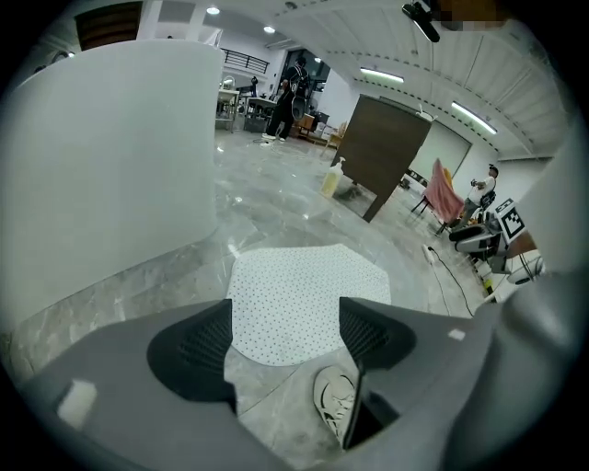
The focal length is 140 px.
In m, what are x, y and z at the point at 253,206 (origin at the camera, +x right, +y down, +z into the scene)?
(-0.194, -0.133, 0.695)

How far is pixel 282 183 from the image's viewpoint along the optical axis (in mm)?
995

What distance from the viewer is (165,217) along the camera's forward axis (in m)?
0.31

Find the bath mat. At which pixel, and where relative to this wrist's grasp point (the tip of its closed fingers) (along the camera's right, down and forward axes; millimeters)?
[299,299], offset (18, 157, 297)

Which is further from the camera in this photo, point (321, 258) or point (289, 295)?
point (321, 258)

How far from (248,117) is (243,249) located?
3.71 m

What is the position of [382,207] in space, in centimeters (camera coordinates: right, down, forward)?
(97.1, -26.5, 131.1)

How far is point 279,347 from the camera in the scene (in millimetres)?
295

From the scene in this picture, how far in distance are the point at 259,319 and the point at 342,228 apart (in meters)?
0.64

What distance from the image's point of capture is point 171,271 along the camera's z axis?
1.140 feet

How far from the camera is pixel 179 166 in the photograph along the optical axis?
0.27 m

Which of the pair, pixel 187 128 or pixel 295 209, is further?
pixel 295 209

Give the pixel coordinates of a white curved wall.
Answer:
(121, 148)

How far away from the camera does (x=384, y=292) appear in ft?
1.67

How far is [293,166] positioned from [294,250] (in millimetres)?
1131

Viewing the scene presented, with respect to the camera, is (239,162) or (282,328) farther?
(239,162)

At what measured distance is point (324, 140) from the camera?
14.917ft

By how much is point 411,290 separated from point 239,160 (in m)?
1.59

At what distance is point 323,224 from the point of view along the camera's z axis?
0.75 meters
